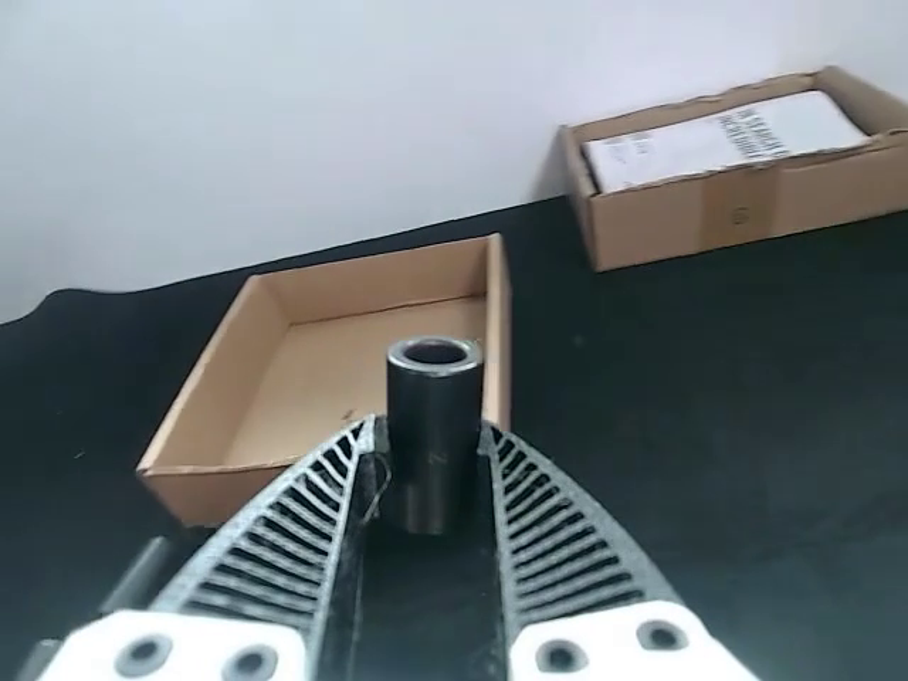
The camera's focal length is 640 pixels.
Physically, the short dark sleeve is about 4.0 centimeters in length.
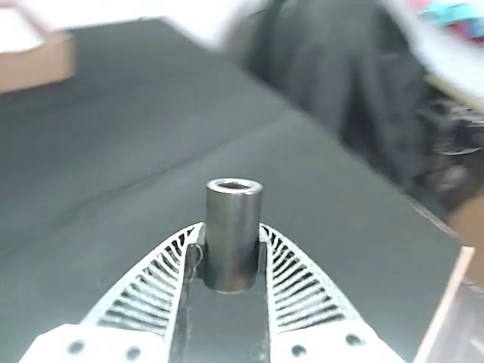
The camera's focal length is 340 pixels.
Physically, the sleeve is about 4.1 centimeters in length.
